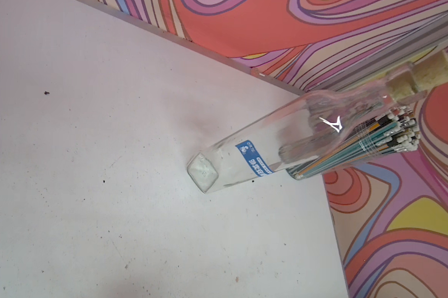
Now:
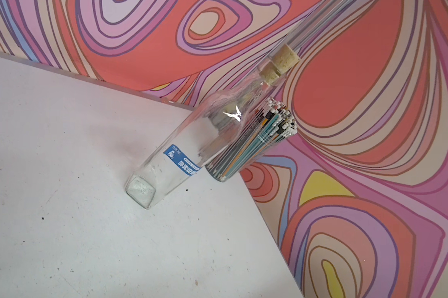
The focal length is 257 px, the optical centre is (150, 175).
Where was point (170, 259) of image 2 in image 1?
[216, 249]
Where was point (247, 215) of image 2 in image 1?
[316, 223]
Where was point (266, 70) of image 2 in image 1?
[398, 81]
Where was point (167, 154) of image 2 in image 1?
[239, 148]
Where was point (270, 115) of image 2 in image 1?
[385, 120]
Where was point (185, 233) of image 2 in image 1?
[239, 226]
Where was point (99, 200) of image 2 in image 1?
[159, 173]
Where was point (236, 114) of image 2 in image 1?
[336, 124]
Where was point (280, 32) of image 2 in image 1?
[442, 5]
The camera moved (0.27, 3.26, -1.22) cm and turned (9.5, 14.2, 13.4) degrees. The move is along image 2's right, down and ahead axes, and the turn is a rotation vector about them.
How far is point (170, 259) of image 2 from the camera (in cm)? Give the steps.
In image 1: (216, 249)
Lens distortion: small, but non-square pixels can throw off triangulation
Estimated depth ≈ 39.5 cm
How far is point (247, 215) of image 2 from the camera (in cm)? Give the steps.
In image 1: (316, 223)
Lens distortion: small
With the camera's turn undone = (316, 223) rotated by (-9.5, -14.2, -13.4) degrees = (251, 230)
Parallax in y = 230 - 215 = 15 px
Pixels from centre = 230 - 175 = 55 px
Depth = (focal length · move down - pixels from centre · move ahead) / parallax = (257 · 3.26 - 55 · (-1.22)) / 15 = (837.82 - (-67.1)) / 15 = 904.92 / 15 = 60.3 cm
